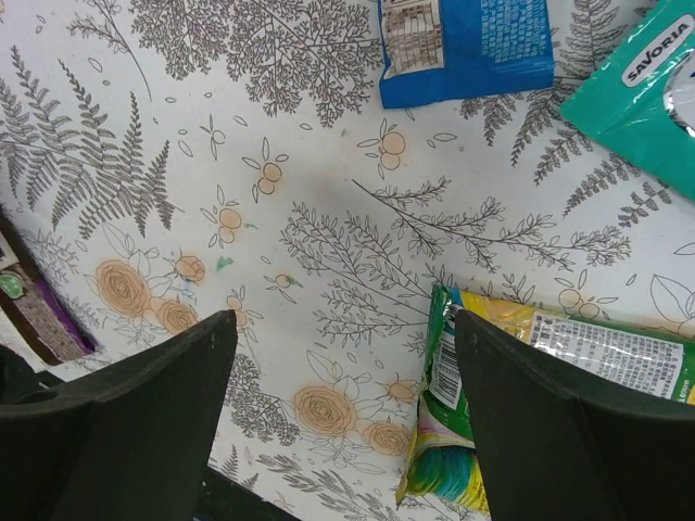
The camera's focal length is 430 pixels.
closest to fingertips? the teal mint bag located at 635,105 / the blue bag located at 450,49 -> The blue bag.
